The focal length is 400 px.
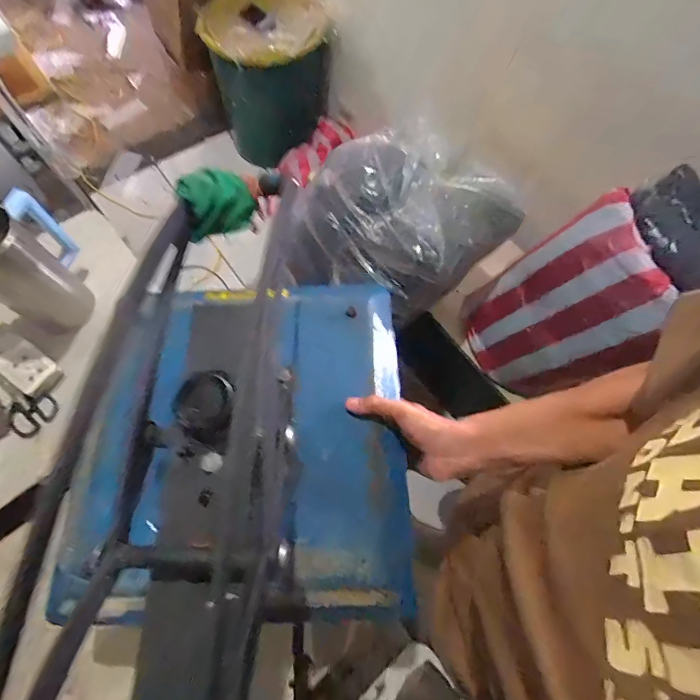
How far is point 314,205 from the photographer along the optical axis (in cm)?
88.7

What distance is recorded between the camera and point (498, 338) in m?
1.015

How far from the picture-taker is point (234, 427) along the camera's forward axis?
0.440 metres

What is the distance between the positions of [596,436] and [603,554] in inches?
6.59

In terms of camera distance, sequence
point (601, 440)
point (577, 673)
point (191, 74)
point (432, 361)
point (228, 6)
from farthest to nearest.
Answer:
1. point (191, 74)
2. point (228, 6)
3. point (432, 361)
4. point (601, 440)
5. point (577, 673)

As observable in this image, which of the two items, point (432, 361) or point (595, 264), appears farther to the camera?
point (432, 361)

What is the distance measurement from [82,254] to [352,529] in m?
0.642

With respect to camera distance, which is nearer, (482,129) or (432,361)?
(432,361)

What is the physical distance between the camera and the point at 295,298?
0.509 metres

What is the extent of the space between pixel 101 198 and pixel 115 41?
1.166 m

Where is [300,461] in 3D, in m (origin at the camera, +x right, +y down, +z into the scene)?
(-0.056, 0.121, 0.453)

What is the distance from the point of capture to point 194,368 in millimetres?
441

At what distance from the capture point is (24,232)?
0.521 metres

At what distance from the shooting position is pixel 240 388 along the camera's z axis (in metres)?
0.456

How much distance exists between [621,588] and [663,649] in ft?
0.115

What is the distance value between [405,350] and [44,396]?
0.825 meters

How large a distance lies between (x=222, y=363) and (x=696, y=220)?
92.4 cm

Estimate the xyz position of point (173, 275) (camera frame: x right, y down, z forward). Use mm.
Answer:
(-201, -85, 440)

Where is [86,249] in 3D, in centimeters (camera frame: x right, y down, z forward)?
(-46.8, -18.0, 67.9)

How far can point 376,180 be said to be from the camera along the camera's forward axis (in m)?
0.785

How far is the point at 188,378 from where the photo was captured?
0.434m

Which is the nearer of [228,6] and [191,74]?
[228,6]

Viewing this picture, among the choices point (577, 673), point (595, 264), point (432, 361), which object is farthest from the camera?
point (432, 361)
